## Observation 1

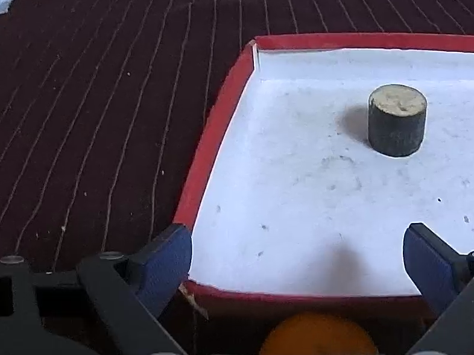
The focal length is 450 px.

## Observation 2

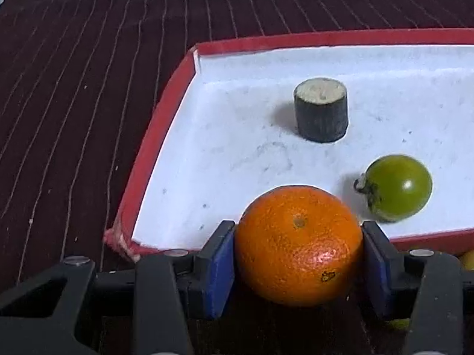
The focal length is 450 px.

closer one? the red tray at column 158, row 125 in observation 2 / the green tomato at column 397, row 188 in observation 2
Should be the green tomato.
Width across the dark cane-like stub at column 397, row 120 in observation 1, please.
Best guess: 32 millimeters.
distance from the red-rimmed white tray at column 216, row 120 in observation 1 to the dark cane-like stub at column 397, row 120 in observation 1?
It's about 95 millimeters.
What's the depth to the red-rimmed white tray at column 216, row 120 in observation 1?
Somewhere near 237 millimeters.
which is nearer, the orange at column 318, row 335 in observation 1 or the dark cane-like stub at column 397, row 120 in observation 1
The orange, by the look of it.
